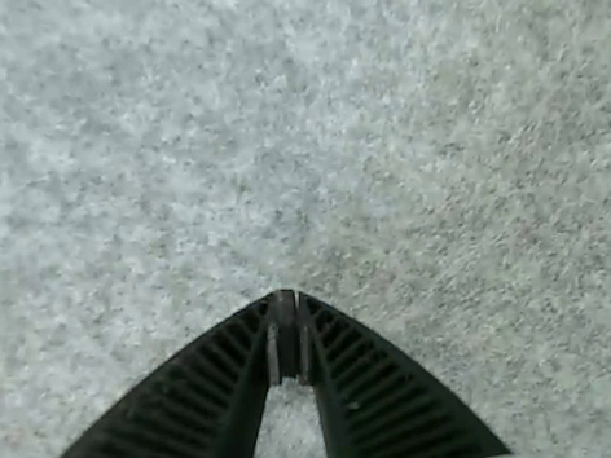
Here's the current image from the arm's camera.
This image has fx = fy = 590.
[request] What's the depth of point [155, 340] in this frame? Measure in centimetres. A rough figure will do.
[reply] Close to 14 centimetres.
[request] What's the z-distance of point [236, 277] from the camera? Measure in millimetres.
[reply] Looks like 137 millimetres.
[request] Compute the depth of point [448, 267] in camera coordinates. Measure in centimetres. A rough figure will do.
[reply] The depth is 14 centimetres.
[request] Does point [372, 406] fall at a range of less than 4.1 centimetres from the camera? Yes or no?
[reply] no
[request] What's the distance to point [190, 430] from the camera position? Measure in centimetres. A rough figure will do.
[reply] 9 centimetres, roughly.
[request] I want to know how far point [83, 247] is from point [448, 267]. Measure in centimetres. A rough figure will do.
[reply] They're about 9 centimetres apart.
